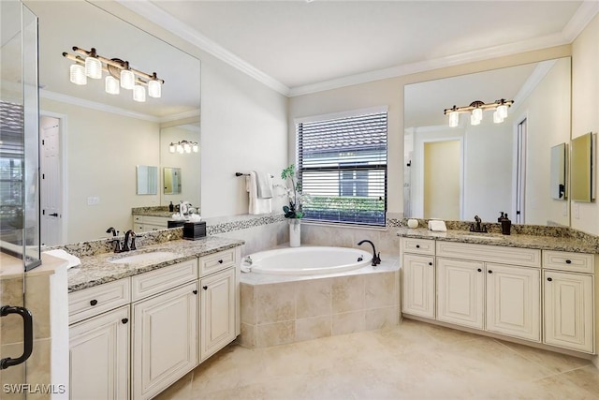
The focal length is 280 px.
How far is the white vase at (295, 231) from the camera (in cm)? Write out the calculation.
Opposite edges: (294, 218), (294, 247)
Actual size ≈ 38.1 cm
Apparent size = 247 - 218 = 29 px
Distance from the camera = focal length * actual size / apparent size = 280 * 38.1 / 29 = 367.9 cm
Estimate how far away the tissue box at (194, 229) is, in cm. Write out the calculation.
Opposite edges: (182, 230), (206, 230)
Actual size ≈ 20.8 cm
Apparent size = 206 - 182 = 24 px
Distance from the camera = focal length * actual size / apparent size = 280 * 20.8 / 24 = 242.7 cm
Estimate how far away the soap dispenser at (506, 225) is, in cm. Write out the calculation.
Opposite edges: (505, 213), (507, 235)
Actual size ≈ 21.8 cm
Apparent size = sqrt((507 - 505)^2 + (235 - 213)^2) = 22 px
Distance from the camera = focal length * actual size / apparent size = 280 * 21.8 / 22 = 277.5 cm
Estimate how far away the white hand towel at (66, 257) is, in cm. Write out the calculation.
Opposite edges: (43, 252), (81, 263)
Actual size ≈ 22.1 cm
Apparent size = sqrt((81 - 43)^2 + (263 - 252)^2) = 40 px
Distance from the camera = focal length * actual size / apparent size = 280 * 22.1 / 40 = 154.7 cm
